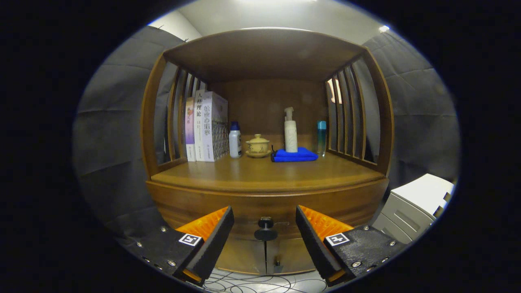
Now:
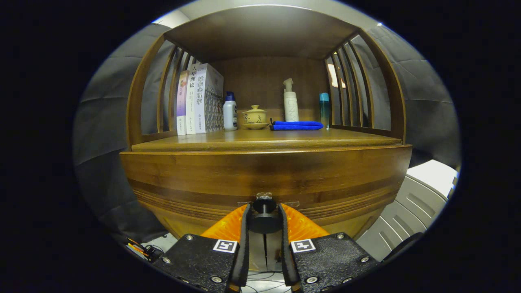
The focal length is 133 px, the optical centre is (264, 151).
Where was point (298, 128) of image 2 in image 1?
[296, 160]
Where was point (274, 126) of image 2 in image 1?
[275, 158]
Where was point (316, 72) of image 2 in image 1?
[317, 95]
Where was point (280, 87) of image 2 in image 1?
[281, 113]
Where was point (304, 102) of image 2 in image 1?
[303, 127]
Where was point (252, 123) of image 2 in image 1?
[255, 153]
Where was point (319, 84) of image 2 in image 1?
[319, 107]
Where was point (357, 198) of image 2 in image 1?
hidden
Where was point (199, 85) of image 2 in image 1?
[206, 115]
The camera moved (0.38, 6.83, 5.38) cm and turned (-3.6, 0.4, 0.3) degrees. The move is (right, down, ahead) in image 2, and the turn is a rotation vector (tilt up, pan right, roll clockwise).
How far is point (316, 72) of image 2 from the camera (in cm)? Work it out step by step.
In image 1: (317, 95)
Lens distortion: too large to triangulate
Depth by eye ≈ 43.5 cm
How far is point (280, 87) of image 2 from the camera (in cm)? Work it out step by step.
In image 1: (281, 113)
Lens distortion: too large to triangulate
Depth by eye ≈ 46.3 cm
